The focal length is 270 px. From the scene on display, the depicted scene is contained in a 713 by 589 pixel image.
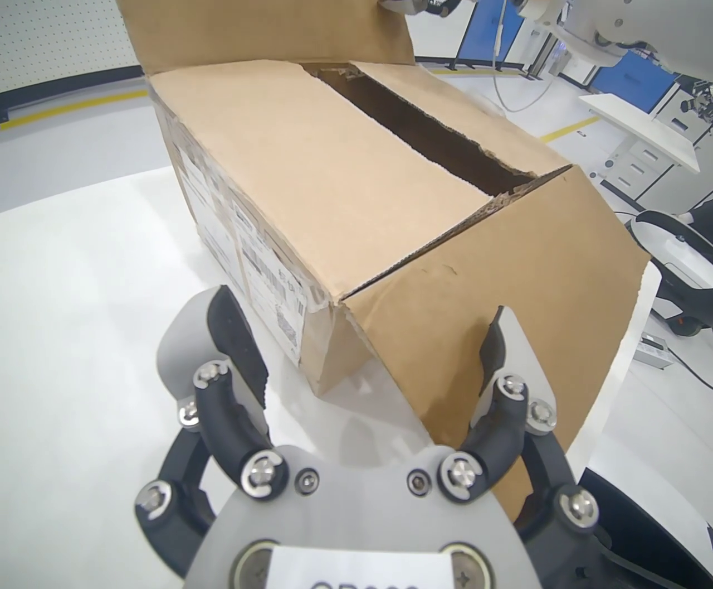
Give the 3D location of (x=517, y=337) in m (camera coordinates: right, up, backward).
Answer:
(0.060, -0.017, -0.102)

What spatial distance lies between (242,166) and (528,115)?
3.851 metres

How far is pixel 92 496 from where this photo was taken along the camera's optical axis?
0.553 ft

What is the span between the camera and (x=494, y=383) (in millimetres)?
84

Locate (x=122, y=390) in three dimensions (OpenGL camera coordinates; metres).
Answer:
(-0.197, -0.078, -0.208)

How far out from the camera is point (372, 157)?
0.165 meters

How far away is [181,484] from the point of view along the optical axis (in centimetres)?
6.7

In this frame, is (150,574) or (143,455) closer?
(150,574)

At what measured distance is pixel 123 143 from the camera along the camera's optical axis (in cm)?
122.9

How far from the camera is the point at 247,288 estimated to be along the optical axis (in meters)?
0.229

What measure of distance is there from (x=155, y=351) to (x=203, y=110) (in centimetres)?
19.9

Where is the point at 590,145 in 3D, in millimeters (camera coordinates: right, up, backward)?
(2552, 1673, -2798)

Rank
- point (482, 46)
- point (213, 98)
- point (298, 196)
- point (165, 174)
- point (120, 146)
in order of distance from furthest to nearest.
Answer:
point (482, 46) > point (120, 146) > point (165, 174) > point (213, 98) > point (298, 196)

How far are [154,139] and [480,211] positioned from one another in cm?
176.2

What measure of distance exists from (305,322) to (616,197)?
3399 millimetres

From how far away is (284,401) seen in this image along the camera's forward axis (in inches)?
9.05

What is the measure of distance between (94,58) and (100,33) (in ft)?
0.456

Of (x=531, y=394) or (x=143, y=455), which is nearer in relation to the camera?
(x=531, y=394)

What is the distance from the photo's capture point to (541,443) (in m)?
0.074

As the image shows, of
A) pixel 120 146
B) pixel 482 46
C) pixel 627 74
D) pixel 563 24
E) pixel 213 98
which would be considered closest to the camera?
pixel 213 98

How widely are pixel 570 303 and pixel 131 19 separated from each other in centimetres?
35.3

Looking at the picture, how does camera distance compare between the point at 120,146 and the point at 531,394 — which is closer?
the point at 531,394

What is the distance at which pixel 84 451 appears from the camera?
7.12 inches
